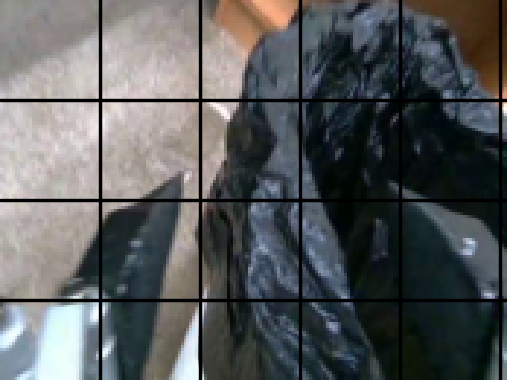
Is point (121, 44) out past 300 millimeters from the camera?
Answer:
yep
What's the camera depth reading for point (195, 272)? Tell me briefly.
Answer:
About 425 millimeters from the camera.
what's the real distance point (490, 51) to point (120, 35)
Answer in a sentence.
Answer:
I'd say 599 millimeters.
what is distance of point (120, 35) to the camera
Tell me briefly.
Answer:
545 millimeters from the camera.
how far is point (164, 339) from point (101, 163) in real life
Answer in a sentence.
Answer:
The distance is about 169 millimeters.
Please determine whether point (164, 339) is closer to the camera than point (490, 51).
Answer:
yep
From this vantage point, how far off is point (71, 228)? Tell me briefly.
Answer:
About 387 millimeters from the camera.
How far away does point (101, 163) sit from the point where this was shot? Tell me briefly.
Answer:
436 millimeters.
